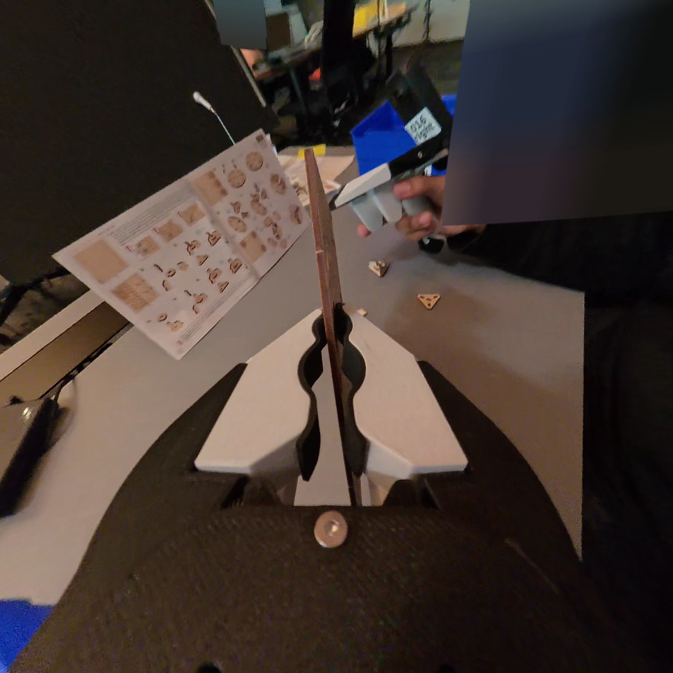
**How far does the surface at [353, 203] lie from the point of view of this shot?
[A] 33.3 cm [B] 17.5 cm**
[A]

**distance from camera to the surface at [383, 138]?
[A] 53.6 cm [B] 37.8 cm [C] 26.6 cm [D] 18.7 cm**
[A]

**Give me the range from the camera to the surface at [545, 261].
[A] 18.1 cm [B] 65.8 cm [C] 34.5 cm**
[C]

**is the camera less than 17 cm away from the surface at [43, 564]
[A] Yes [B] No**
[B]

